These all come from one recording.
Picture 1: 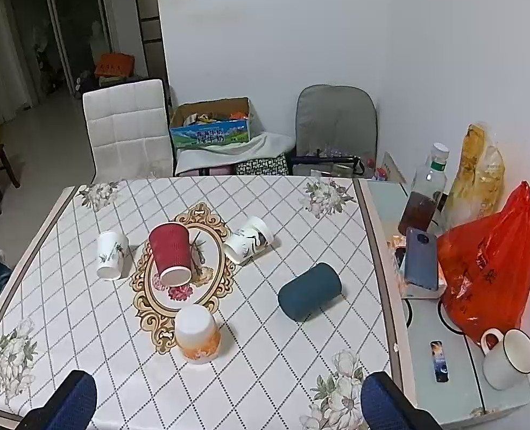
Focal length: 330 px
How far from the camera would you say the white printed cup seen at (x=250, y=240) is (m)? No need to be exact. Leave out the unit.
0.75

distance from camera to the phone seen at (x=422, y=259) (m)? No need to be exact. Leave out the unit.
0.68

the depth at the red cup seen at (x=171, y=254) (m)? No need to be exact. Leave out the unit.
0.66

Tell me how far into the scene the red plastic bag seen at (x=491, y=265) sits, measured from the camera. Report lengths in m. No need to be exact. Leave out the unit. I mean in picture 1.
0.58

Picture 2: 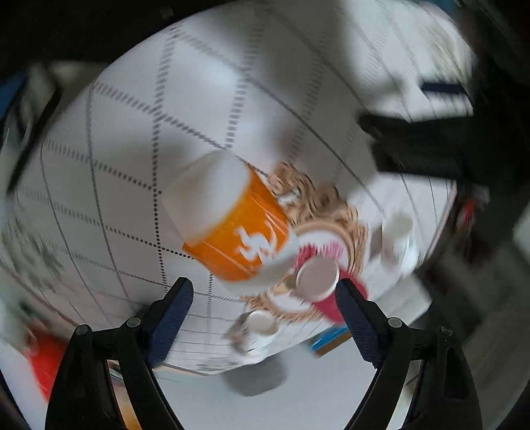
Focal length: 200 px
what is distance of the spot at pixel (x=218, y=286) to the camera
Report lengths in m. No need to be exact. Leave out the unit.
0.26

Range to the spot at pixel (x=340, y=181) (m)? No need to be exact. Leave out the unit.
0.21

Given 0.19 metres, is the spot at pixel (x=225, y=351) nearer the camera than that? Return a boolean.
False

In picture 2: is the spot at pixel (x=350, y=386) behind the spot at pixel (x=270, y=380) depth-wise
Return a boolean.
False

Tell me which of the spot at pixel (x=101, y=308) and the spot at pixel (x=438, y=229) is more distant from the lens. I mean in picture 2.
spot at pixel (x=438, y=229)

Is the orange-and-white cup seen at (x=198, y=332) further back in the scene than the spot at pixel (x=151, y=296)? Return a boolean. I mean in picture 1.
False

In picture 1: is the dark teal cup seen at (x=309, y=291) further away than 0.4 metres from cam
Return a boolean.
True

